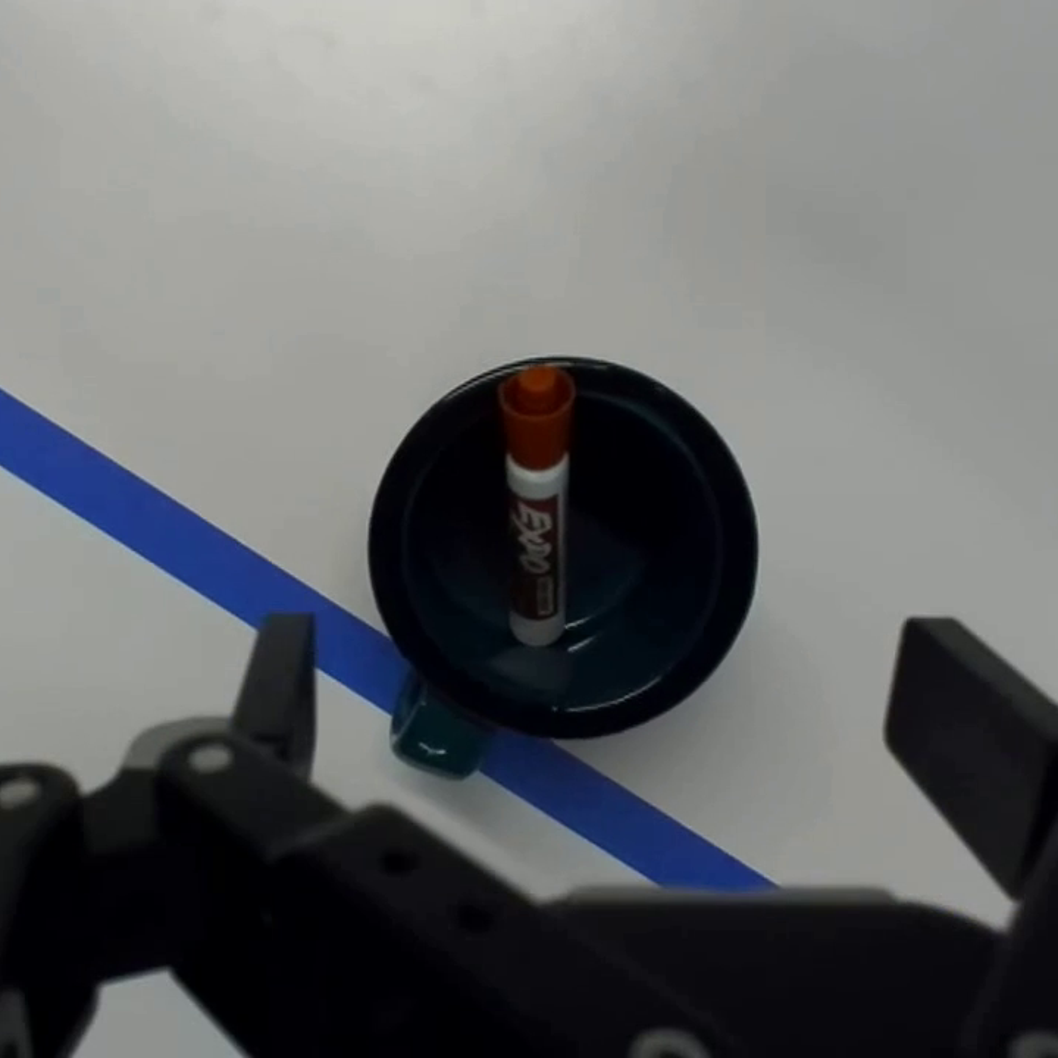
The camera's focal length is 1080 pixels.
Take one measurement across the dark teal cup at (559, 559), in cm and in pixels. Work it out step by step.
Physical span: about 10.3 cm
Opposite edges: (371, 584), (756, 534)
Span in pixels = sqrt((756 - 371)^2 + (584 - 534)^2) = 388 px
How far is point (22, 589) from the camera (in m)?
0.387
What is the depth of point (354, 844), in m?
0.093
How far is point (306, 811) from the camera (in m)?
0.105
